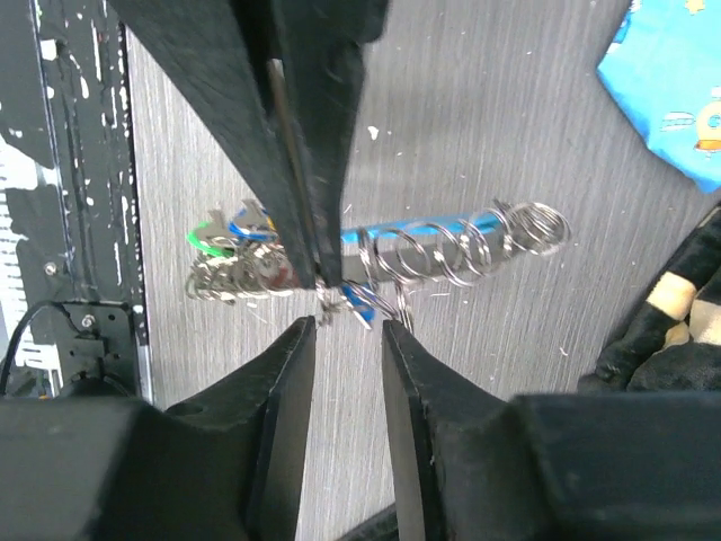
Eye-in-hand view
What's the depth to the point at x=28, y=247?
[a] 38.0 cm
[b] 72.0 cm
[a]
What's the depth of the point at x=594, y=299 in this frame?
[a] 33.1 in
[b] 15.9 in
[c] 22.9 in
[b]
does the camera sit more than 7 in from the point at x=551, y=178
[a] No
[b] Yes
[b]
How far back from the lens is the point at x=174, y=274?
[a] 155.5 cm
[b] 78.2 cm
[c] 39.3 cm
[c]
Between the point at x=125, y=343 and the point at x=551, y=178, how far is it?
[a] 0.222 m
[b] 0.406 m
[b]
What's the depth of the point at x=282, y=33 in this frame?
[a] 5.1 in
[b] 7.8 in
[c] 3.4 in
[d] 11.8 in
[c]
